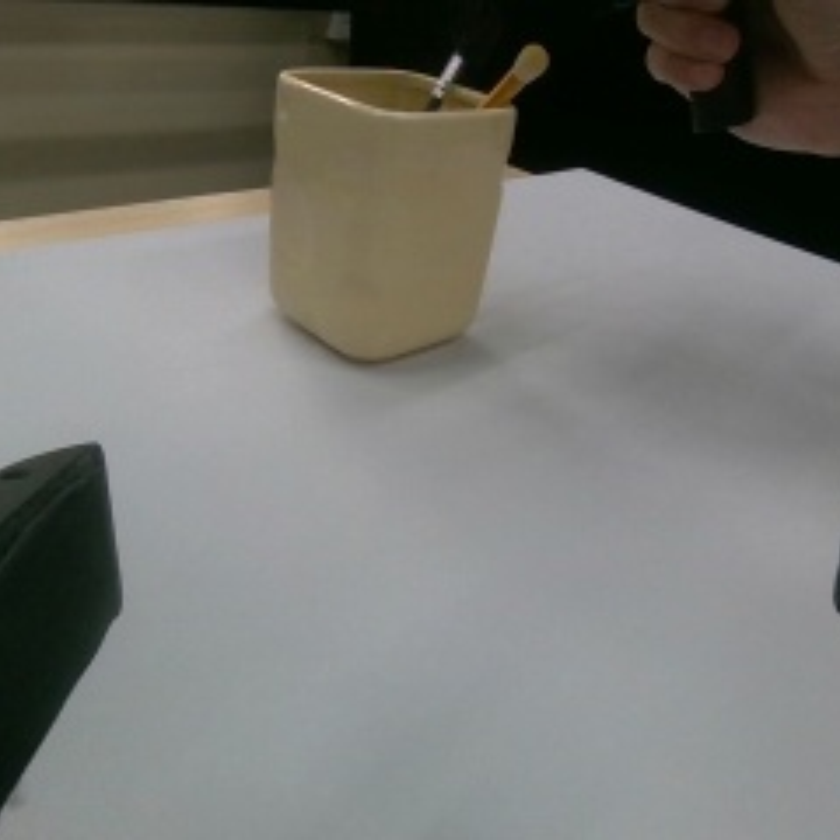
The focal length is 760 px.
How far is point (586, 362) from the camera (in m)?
0.38
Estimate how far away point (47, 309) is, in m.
0.35
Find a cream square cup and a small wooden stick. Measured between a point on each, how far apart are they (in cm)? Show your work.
Cream square cup: pixel (390, 169), depth ≈ 28.9 cm
Small wooden stick: pixel (530, 64), depth ≈ 31.1 cm
Gap in the image plane ≈ 7.7 cm
Depth gap = 31.1 - 28.9 = 2.2 cm
Distance = √(gap in the image plane² + depth gap²) = √(7.7² + 2.2²) = 8.0 cm
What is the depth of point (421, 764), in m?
0.18
